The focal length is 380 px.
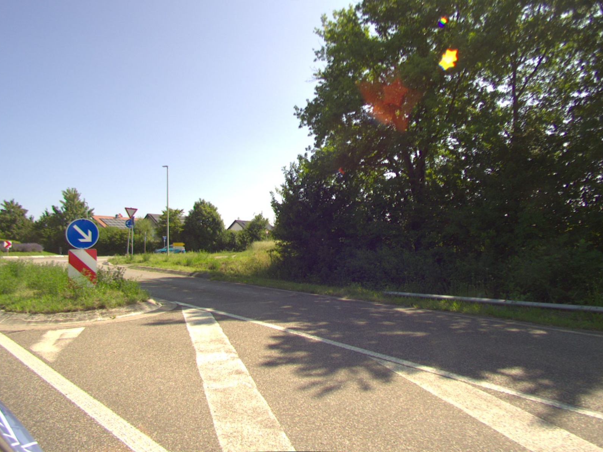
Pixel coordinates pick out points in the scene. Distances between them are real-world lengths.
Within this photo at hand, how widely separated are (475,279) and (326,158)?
26.6ft

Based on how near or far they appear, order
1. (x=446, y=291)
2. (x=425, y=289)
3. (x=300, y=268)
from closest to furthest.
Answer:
1. (x=446, y=291)
2. (x=425, y=289)
3. (x=300, y=268)

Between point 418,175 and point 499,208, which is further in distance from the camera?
point 418,175

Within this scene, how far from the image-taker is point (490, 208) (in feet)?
41.8

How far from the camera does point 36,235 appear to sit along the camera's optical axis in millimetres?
60909

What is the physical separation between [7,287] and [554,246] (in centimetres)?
1360

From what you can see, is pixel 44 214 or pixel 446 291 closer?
pixel 446 291

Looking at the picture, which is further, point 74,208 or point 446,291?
point 74,208

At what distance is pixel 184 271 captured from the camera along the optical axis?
16.0 m

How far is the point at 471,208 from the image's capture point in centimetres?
1332

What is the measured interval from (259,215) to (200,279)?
2240 inches

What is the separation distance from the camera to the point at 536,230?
11.9 metres

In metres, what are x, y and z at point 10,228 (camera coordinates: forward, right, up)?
(67.07, -52.39, -0.49)

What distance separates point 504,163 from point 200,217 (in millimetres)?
53542

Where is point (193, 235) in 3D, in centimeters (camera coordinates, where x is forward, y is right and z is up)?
(6215, -1799, -151)

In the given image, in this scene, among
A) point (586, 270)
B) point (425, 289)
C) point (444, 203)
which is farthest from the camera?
point (444, 203)

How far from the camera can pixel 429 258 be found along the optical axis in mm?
12585

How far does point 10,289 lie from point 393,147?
1379 cm

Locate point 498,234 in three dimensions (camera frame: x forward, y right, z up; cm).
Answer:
(1310, 681, -29)

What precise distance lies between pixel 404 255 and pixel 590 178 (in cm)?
624

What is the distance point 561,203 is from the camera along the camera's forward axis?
39.0 ft

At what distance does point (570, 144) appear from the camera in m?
12.1

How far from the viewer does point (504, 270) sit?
11.0 meters
